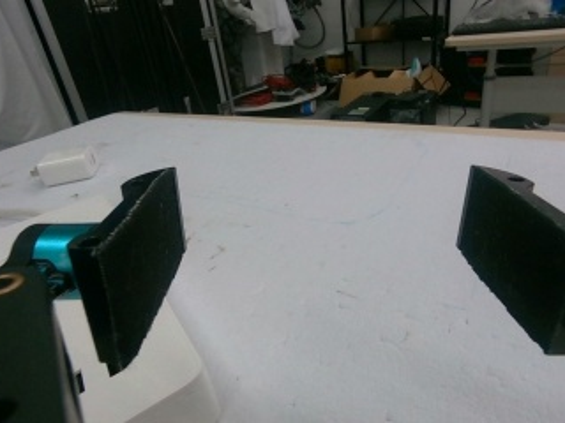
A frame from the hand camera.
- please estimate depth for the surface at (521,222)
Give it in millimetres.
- 85 millimetres
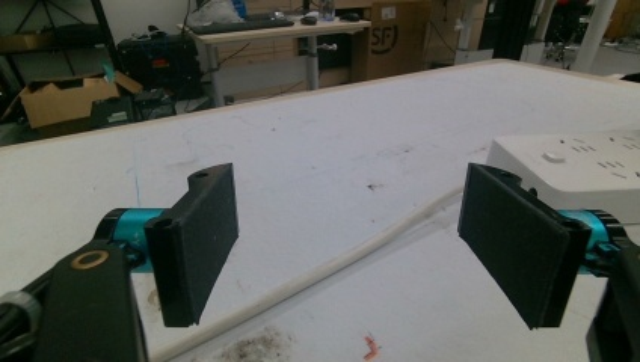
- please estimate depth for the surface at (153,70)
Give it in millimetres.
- 2325 millimetres
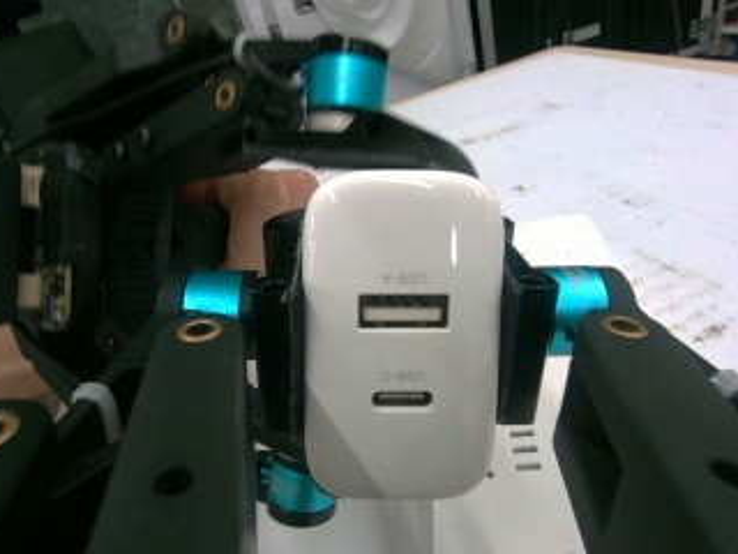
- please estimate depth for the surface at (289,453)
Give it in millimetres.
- 100 millimetres
